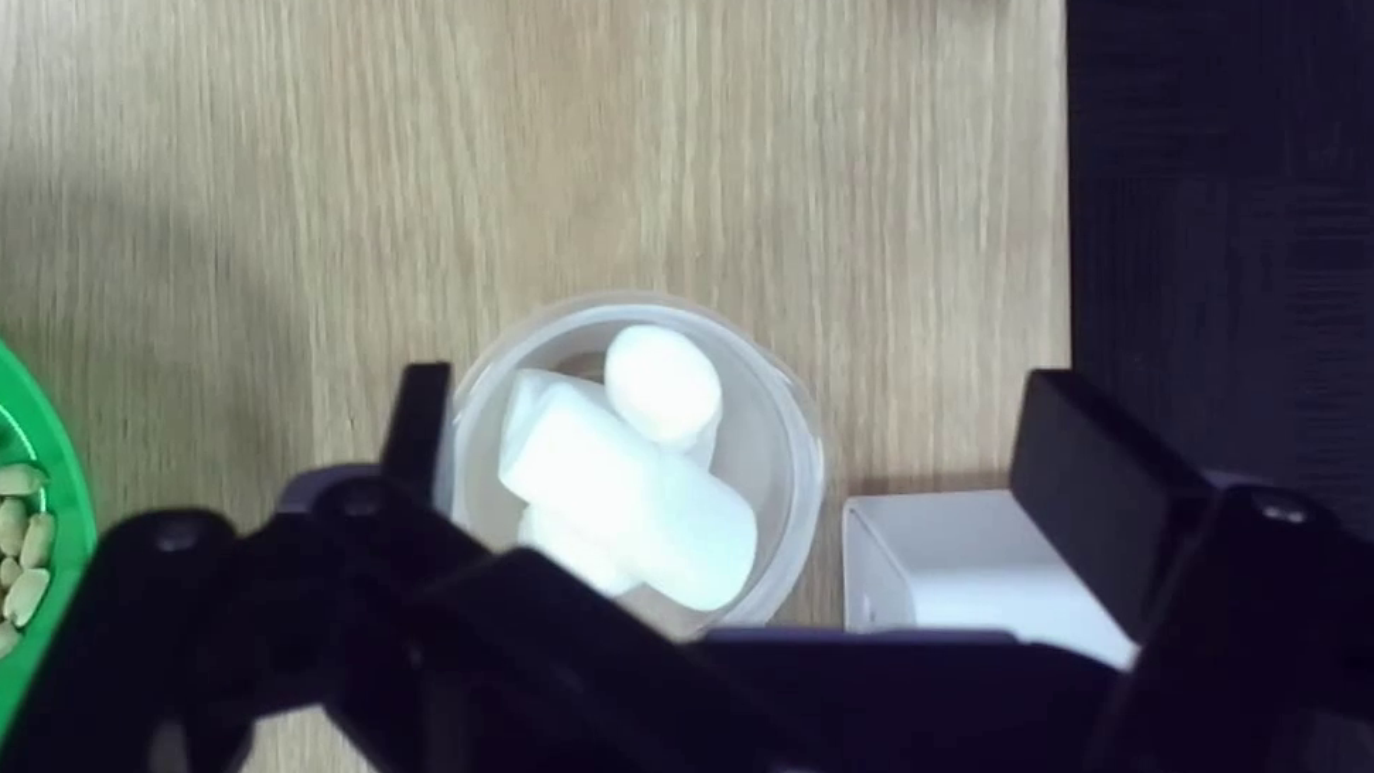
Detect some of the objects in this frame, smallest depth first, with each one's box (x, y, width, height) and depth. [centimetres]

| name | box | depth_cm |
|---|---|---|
| white marshmallow | [500, 381, 257, 231] | 24.4 |
| white marshmallow | [500, 368, 108, 96] | 25.2 |
| clear plastic bowl | [434, 293, 390, 346] | 25.3 |
| white marshmallow | [603, 324, 119, 143] | 25.5 |

